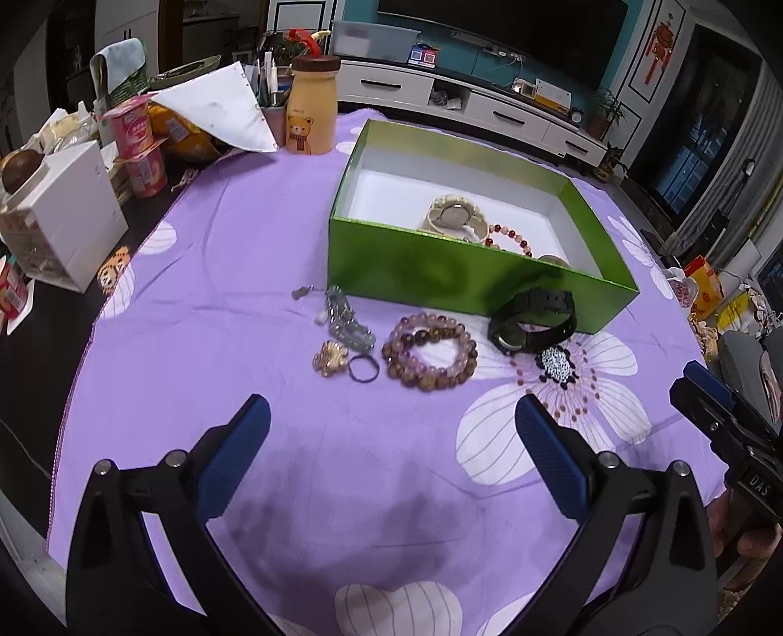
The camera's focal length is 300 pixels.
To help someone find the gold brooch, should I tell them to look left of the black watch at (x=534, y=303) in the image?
yes

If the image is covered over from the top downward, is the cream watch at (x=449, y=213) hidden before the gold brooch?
yes

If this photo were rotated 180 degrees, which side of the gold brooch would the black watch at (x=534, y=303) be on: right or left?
left

